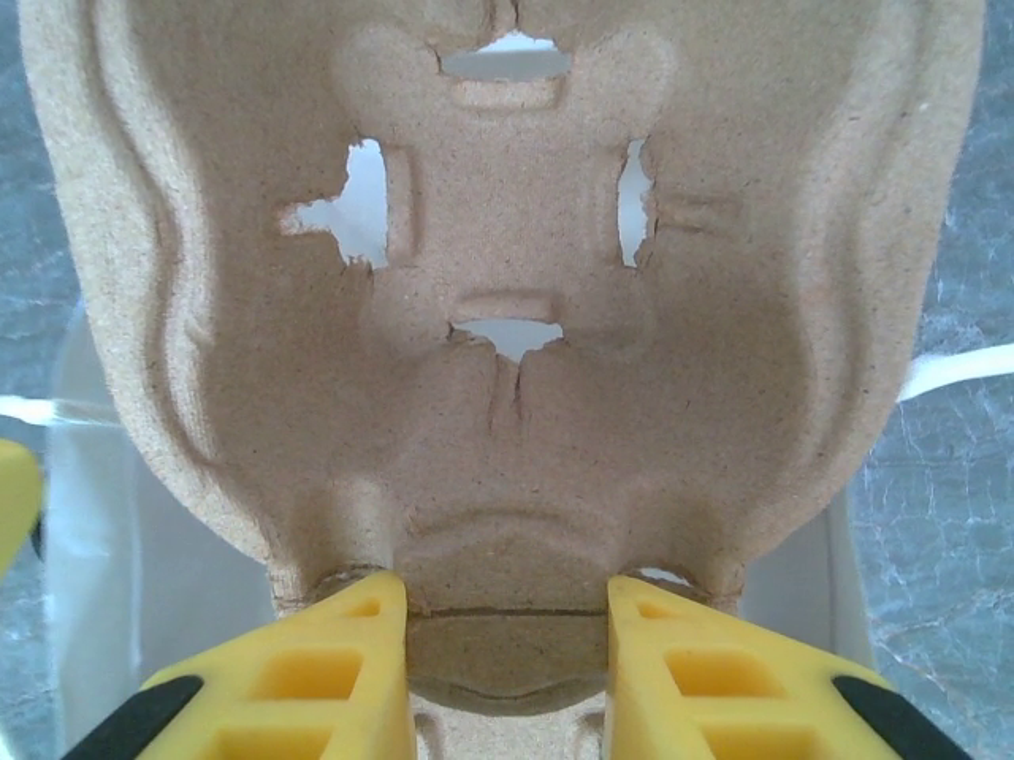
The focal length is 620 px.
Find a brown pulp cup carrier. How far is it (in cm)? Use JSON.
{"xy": [304, 391], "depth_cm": 9.6}
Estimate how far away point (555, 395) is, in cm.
10.0
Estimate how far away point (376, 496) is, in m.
0.091
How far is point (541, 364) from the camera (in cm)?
10.4
